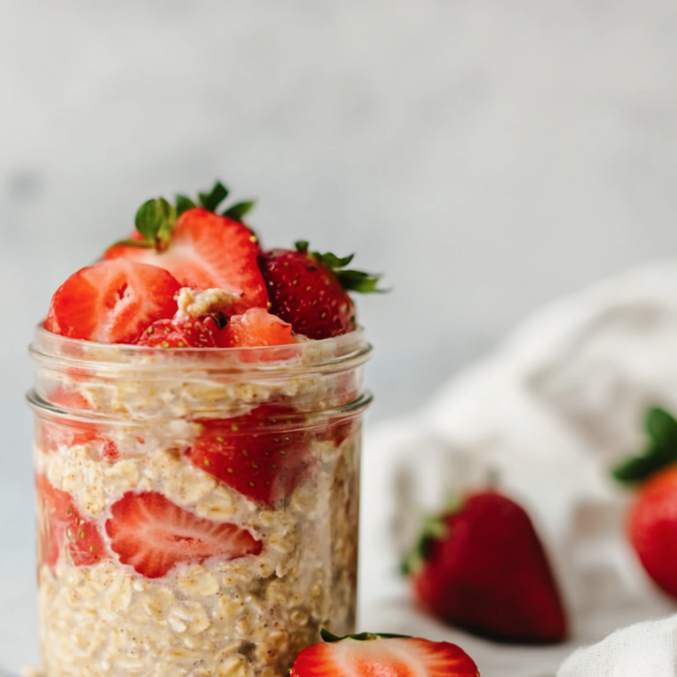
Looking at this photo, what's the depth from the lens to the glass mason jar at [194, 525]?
38.6 cm
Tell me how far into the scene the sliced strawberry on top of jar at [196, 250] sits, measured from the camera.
39.8 cm
